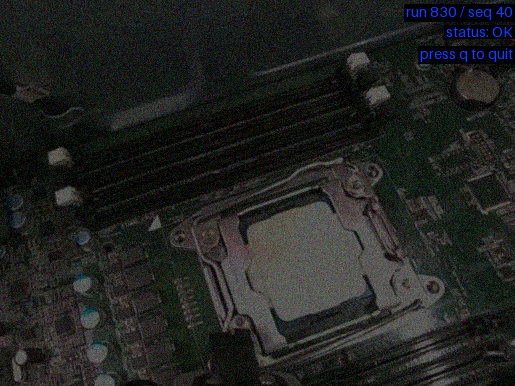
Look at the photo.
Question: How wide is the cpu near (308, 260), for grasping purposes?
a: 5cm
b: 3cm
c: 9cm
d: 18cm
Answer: a: 5cm

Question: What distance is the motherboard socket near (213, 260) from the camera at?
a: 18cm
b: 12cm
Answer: a: 18cm

